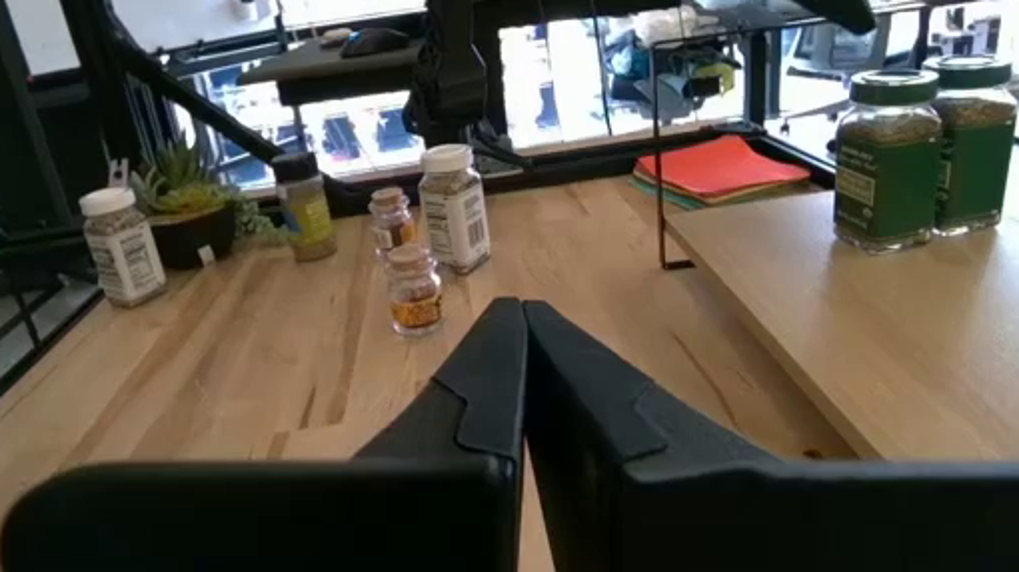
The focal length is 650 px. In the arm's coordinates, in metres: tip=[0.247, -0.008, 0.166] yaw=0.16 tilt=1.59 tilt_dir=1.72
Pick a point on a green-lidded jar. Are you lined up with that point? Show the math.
Green-lidded jar: at (892, 125)
Spot straight below the gripper: below the image
Gap right in the image ≈ 0.244 m
Gap up in the image ≈ 0.288 m
Image right, in the arm's axes = (cos(yaw), sin(yaw)) = (cos(0.16), sin(0.16)) = (0.987, 0.159)
Image up, in the arm's axes = (-sin(yaw), cos(yaw)) = (-0.159, 0.987)
Move = gap right × image right + gap up × image up = 0.244 × (0.987, 0.159) + 0.288 × (-0.159, 0.987) = (0.195, 0.323) m
Target = tip + move = (0.247, -0.008) + (0.195, 0.323) = (0.442, 0.315) m
Length of the move = √(0.195² + 0.323²) = 0.377 m
Lined up (within 0.02 m)? 0.377 ≥ 0.02, so no
